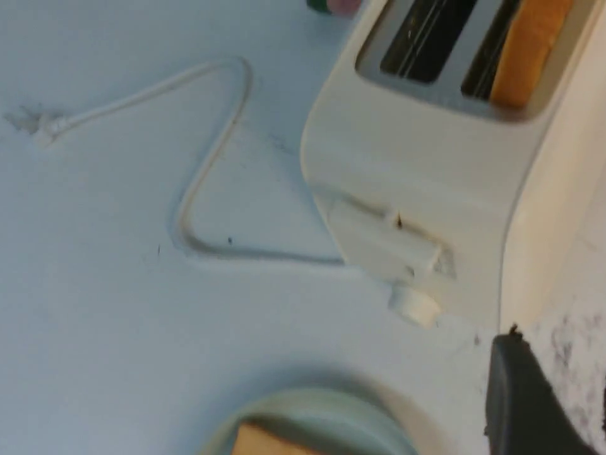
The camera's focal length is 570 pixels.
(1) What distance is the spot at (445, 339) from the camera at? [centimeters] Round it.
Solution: Approx. 38 cm
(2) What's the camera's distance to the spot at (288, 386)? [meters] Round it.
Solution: Approx. 0.41 m
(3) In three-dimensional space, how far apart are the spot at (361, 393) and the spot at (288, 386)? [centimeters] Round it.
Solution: Approx. 5 cm
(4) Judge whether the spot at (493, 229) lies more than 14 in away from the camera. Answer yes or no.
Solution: No
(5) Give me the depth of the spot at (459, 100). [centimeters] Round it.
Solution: Approx. 26 cm
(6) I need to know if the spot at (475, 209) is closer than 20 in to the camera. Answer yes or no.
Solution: Yes
